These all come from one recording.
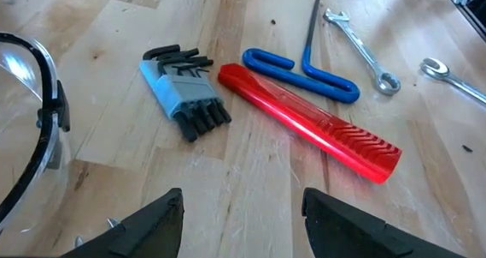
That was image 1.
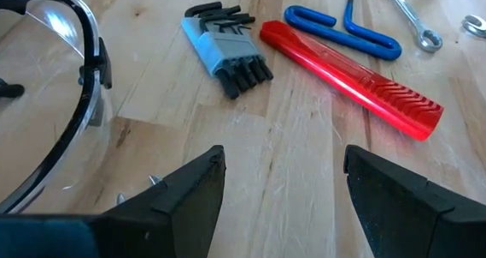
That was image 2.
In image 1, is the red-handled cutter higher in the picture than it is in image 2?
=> no
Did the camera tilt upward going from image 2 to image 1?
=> yes
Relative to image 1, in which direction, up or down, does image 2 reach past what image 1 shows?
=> down
